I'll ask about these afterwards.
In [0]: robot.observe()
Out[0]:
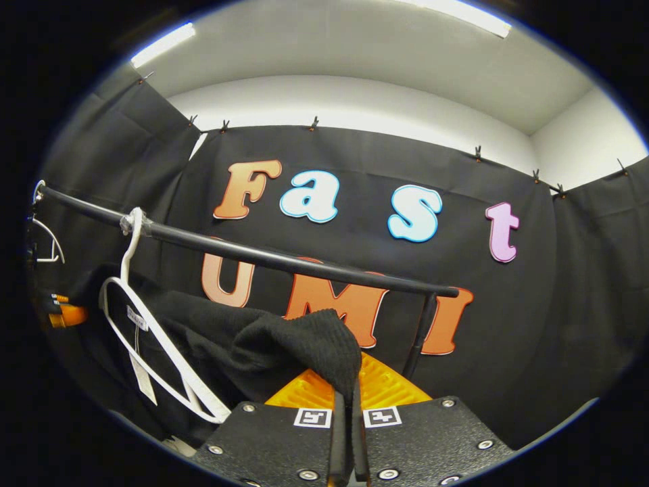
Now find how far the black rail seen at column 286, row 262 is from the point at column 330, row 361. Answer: My estimate is 154 mm.
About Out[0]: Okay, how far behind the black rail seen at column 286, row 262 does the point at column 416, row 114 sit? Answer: It's 674 mm farther away.
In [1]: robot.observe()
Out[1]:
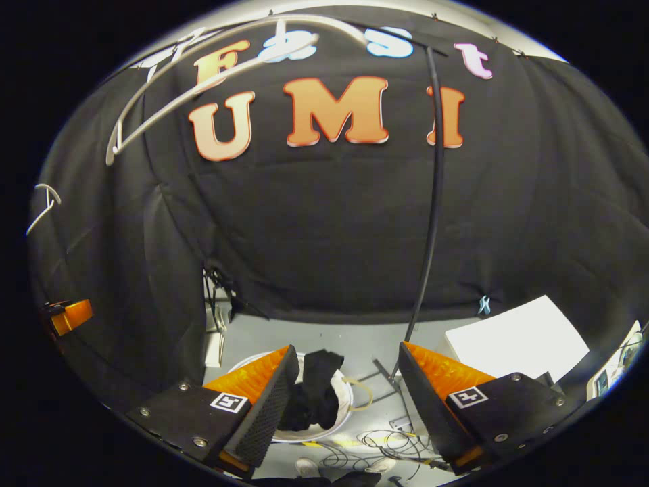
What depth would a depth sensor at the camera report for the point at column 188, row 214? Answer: It's 902 mm away.
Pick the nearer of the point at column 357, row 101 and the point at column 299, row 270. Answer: The point at column 357, row 101 is nearer the lens.
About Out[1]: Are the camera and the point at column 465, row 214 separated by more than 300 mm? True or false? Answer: True.
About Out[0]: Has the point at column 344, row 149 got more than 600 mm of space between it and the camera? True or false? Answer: True.
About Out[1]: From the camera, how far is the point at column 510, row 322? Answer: Around 637 mm.
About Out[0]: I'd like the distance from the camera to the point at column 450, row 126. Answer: That's 853 mm.
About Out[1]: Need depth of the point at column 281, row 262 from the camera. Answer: 1002 mm or so.
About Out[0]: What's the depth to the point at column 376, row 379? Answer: I'd estimate 87 mm.
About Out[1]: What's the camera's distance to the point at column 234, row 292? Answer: The point at column 234, row 292 sits about 1154 mm away.
